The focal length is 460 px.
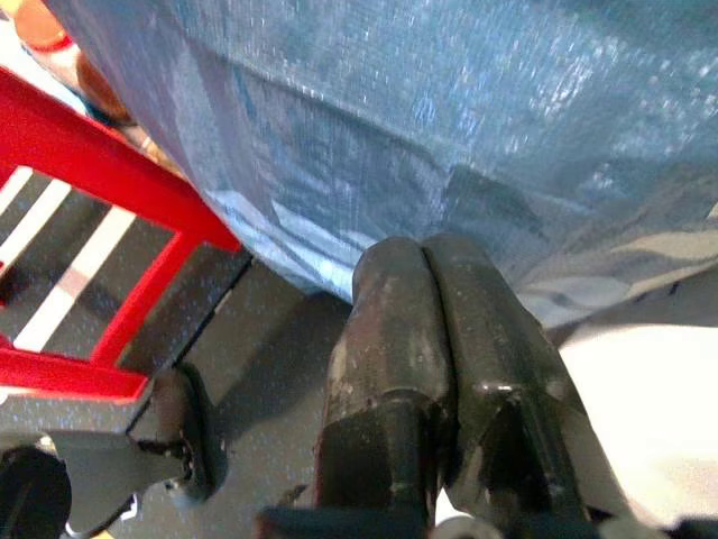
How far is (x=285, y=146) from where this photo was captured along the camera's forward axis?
0.24m

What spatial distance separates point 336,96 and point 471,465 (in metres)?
0.16

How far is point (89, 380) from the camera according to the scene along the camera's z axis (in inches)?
24.46

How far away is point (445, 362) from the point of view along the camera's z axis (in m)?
0.06

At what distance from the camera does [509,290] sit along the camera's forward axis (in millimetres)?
72

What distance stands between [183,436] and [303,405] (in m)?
0.17

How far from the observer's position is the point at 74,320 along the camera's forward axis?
76.8cm

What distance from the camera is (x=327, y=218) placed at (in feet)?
0.96

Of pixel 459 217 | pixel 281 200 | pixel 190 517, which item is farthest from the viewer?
pixel 190 517

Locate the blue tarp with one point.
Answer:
[449, 100]

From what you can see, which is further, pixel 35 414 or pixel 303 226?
pixel 35 414

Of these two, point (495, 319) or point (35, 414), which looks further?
point (35, 414)

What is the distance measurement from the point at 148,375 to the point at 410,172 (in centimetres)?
66.1

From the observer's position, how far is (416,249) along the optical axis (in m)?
0.08

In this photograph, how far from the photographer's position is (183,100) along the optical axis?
29.4cm

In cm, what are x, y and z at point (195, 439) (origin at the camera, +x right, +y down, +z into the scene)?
(-23.1, 25.0, 63.3)

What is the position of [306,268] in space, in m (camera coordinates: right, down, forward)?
(-0.049, 0.007, 0.422)

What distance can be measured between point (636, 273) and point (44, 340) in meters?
0.88
